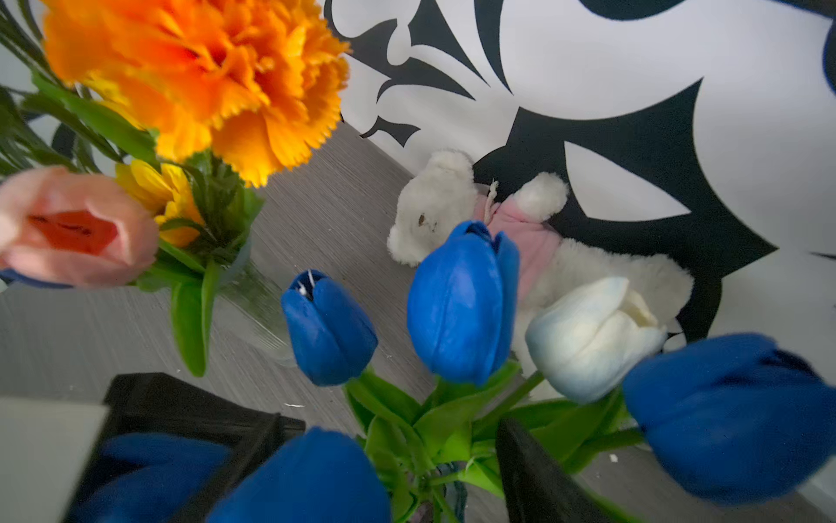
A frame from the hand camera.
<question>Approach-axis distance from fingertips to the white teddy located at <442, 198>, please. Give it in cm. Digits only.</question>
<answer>28.0</answer>
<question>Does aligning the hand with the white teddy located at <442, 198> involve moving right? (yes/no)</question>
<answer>Yes</answer>
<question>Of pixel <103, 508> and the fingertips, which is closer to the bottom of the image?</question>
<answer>Pixel <103, 508></answer>
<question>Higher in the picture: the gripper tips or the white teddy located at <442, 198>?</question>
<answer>The white teddy located at <442, 198></answer>
